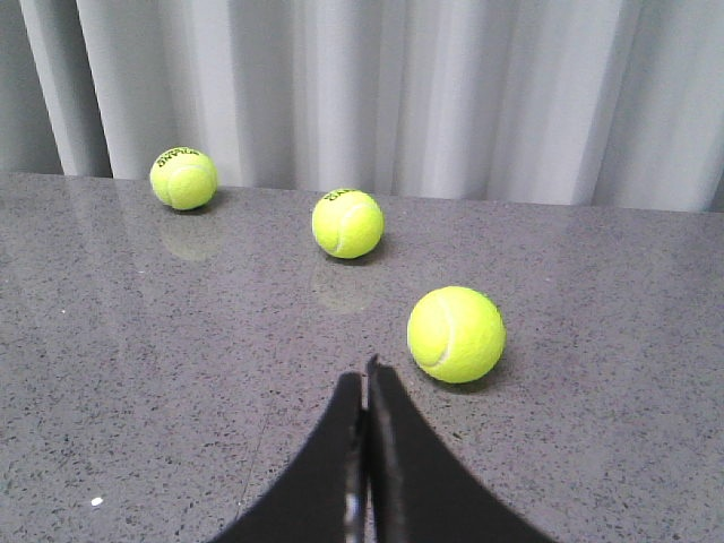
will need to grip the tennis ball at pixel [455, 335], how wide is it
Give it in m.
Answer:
approximately 0.067 m
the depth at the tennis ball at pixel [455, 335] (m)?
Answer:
approximately 0.365 m
